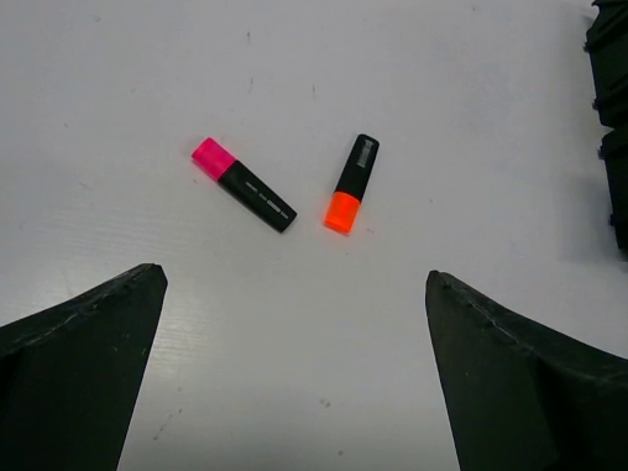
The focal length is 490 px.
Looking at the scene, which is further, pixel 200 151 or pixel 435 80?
pixel 435 80

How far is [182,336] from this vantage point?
0.383 meters

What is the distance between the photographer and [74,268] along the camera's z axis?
374 mm

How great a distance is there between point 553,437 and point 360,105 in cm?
45.6

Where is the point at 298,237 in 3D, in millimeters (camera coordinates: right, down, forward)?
(-14, 2, 435)

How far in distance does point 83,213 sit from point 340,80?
10.98 inches

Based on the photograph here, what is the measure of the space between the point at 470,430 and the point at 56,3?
1.621 ft

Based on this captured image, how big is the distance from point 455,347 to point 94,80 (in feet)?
1.357

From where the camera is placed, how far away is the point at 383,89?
51.2 cm

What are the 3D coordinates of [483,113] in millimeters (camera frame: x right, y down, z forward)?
(192, -138, 544)

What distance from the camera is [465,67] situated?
1.824ft

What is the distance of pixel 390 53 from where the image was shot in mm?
529

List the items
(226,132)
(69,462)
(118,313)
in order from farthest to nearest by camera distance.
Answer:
(226,132) → (118,313) → (69,462)

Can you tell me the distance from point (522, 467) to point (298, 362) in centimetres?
33.2

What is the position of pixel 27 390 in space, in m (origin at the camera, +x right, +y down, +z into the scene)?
(-0.048, 0.026, 0.081)

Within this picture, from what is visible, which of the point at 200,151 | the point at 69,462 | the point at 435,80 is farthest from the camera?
the point at 435,80

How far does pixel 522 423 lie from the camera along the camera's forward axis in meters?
0.083

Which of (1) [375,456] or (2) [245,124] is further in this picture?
(2) [245,124]

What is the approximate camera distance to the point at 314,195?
0.453 metres

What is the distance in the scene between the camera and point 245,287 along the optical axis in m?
0.409

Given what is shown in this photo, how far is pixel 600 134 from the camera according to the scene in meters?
0.590

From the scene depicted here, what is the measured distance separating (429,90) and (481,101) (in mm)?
66

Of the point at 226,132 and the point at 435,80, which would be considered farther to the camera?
the point at 435,80
